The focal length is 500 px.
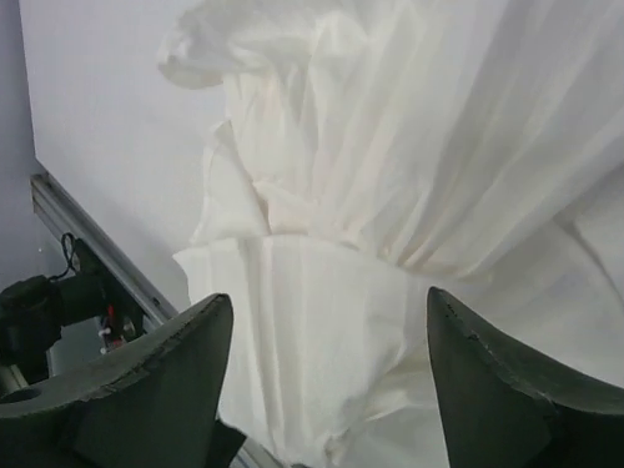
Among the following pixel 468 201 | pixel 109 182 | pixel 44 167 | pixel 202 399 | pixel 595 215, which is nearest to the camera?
pixel 202 399

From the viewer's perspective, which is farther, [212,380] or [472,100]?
[472,100]

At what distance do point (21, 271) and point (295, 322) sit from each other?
808 mm

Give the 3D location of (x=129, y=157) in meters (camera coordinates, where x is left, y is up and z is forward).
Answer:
(0.207, 0.086, 0.575)

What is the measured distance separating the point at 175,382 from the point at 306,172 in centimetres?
22.8

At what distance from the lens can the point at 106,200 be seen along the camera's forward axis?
2.140 feet

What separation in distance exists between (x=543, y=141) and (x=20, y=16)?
30.88 inches

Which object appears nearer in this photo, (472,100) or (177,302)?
(472,100)

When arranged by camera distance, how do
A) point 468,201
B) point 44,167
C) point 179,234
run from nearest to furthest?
point 468,201, point 179,234, point 44,167

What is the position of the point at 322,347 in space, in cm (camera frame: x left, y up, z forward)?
(-0.7, -6.6, 28.9)

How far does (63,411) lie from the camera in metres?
0.066

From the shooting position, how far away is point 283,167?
12.94 inches

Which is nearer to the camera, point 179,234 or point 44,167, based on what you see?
point 179,234

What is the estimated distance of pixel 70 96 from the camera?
0.667 meters

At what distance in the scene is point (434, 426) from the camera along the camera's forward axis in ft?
1.040

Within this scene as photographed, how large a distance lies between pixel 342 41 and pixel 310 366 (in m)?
0.197

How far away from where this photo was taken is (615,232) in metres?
0.210

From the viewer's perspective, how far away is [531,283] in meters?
0.245

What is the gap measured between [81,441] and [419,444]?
0.307 m

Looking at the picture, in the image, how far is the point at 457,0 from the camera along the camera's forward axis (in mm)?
243

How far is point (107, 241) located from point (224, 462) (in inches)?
15.77

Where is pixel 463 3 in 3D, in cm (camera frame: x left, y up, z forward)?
(-7.6, 11.5, 24.1)

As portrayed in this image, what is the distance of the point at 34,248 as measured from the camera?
92.1 centimetres
